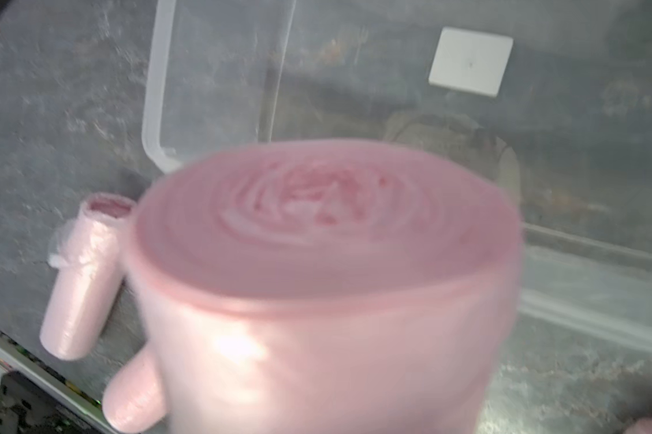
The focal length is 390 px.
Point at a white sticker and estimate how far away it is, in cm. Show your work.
Position in the image: (472, 54)
Opposite edges: (435, 54), (505, 68)
Apparent size = sqrt((505 - 435)**2 + (68 - 54)**2) = 71 px
Real size ~ 4.0 cm
Depth = focal length * real size / apparent size = 390 * 4.0 / 71 = 22.0 cm
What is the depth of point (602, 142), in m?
0.209
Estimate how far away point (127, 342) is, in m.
0.344
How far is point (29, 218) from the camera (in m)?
0.375
